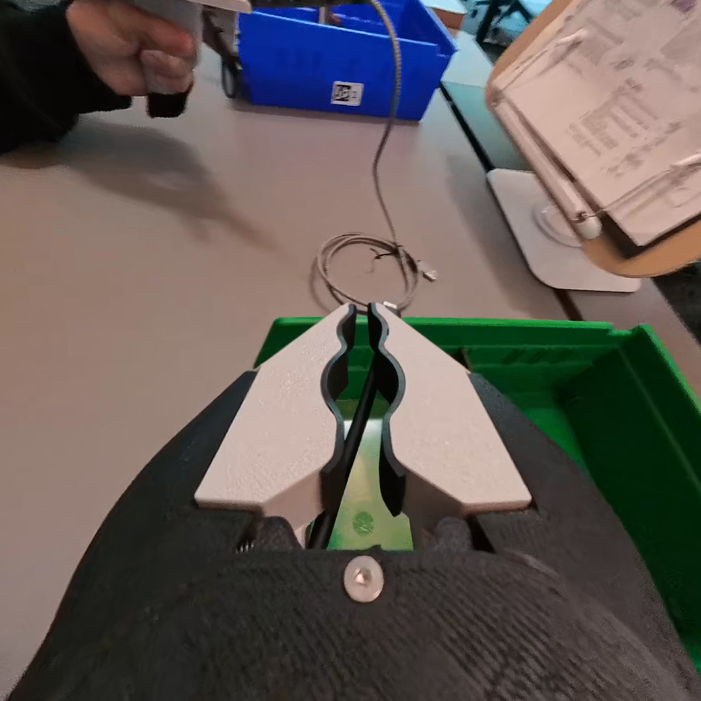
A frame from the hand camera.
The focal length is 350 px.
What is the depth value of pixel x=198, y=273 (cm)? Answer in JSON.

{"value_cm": 32.4}

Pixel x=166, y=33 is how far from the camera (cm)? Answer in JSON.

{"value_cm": 26.1}

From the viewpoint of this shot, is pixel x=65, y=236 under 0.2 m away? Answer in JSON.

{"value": false}

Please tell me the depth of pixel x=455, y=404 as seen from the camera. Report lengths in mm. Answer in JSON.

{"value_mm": 84}

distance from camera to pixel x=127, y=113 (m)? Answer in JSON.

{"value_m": 0.409}

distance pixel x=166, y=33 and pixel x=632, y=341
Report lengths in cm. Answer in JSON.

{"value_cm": 43.1}

